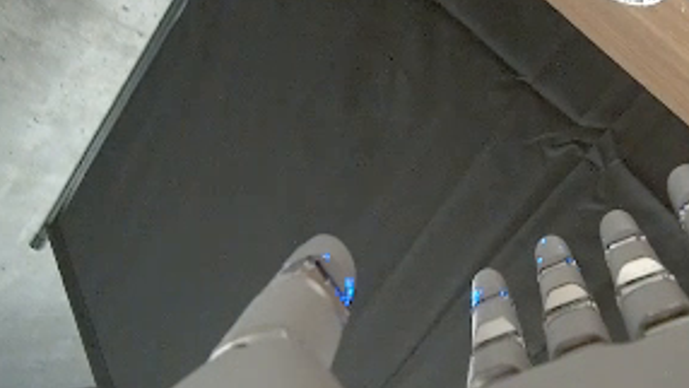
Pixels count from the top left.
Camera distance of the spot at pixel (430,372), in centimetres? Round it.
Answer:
61
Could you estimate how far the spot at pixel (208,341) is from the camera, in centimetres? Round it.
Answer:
87
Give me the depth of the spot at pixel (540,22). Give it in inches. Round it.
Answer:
24
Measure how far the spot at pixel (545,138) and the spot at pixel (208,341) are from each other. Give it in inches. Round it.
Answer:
22
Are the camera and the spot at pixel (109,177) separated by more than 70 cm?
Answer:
yes
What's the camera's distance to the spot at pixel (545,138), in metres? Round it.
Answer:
0.57
